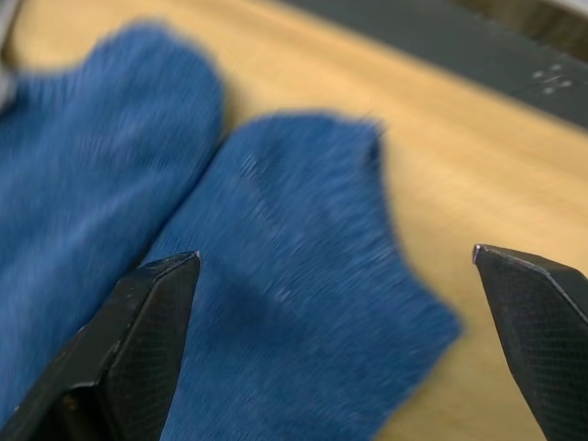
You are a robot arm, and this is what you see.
[INFO] 3D dist the spot at (x=322, y=439) to the spot at (x=284, y=115): 10 centimeters
[INFO] farther-by the spot at (x=335, y=69) vs the spot at (x=22, y=244): 3 centimeters
[INFO] distance from camera to the spot at (x=268, y=50): 16 centimeters
[INFO] the spot at (x=213, y=84) camera range: 15 centimeters
[INFO] depth of the spot at (x=284, y=115): 14 centimeters
